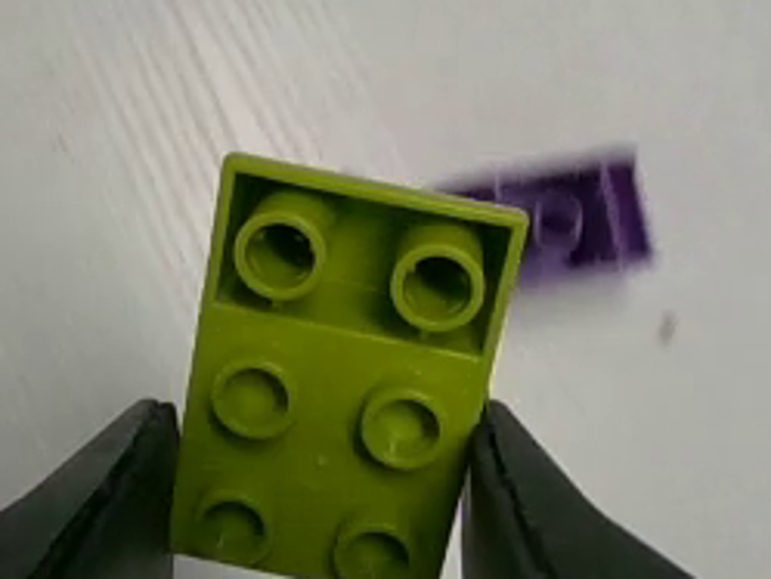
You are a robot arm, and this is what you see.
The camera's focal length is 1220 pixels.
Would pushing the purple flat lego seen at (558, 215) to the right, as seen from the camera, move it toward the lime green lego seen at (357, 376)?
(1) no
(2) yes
1

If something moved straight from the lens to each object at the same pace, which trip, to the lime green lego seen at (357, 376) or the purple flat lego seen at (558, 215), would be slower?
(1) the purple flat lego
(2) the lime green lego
1

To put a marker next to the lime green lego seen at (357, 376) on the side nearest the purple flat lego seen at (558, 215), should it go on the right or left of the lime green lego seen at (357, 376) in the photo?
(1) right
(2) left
1

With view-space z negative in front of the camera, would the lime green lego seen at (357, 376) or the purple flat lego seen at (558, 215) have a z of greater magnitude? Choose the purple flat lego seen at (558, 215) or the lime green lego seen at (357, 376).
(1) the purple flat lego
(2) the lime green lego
1

